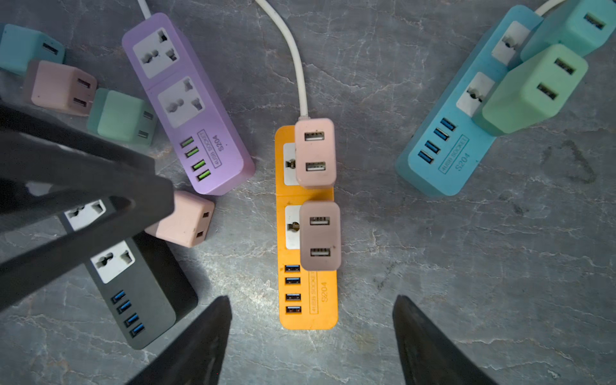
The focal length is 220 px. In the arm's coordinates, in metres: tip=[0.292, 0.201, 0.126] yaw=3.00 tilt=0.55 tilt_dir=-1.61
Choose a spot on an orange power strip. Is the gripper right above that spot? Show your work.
Orange power strip: pixel (309, 294)
Spot straight below the gripper: (316, 251)
Gap right in the picture ≈ -0.005 m
Gap up in the picture ≈ -0.027 m
Picture right, in the arm's axes = (cos(yaw), sin(yaw)) = (cos(3.00), sin(3.00)) = (-0.990, 0.141)
Picture up, in the arm's axes = (-sin(yaw), cos(yaw)) = (-0.141, -0.990)
Move = gap right × picture right + gap up × picture up = -0.005 × (-0.990, 0.141) + (-0.027) × (-0.141, -0.990) = (0.009, 0.026) m
Target = tip + move = (0.292, 0.201) + (0.009, 0.026) = (0.301, 0.227) m
Distance to move = √(0.009² + 0.026²) = 0.028 m
Lined up (within 0.02 m)? 0.028 ≥ 0.02, so no
